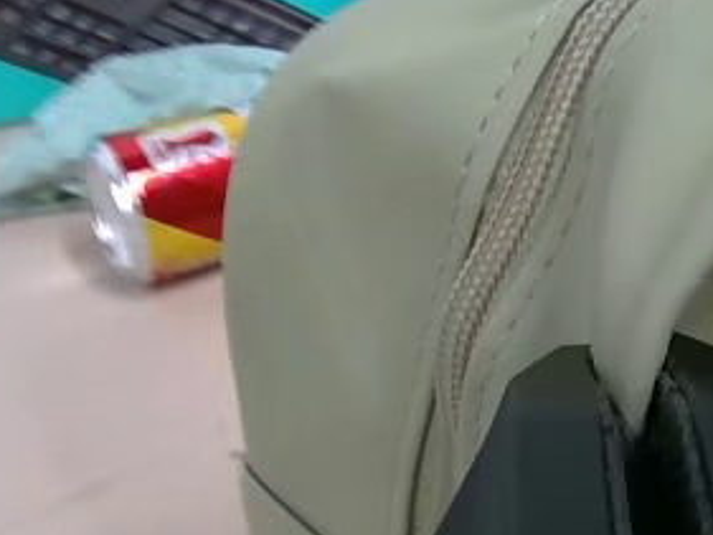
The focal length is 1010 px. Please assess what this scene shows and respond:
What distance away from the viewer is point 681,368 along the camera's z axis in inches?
3.31

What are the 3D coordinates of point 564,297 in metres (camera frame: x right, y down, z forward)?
(0.022, 0.003, 0.105)

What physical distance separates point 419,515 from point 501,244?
40mm

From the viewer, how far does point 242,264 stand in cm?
15.9

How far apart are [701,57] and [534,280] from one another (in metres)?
0.030

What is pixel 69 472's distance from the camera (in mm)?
295

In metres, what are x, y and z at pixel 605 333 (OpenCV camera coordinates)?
(0.024, 0.006, 0.093)

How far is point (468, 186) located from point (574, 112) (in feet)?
0.051

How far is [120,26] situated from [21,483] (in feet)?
0.982

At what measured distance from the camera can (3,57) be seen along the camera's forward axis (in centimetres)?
51.7

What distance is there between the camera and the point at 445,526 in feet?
0.232

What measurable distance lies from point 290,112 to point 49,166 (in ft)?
1.010

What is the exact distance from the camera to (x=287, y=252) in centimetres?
14.9

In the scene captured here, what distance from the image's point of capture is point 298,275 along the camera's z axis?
14.8 cm

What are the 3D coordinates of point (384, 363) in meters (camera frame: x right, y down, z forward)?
(0.004, 0.013, 0.133)

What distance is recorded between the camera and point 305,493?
0.154 metres

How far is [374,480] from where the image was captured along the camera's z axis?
0.138 m

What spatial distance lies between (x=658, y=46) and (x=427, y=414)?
52 mm
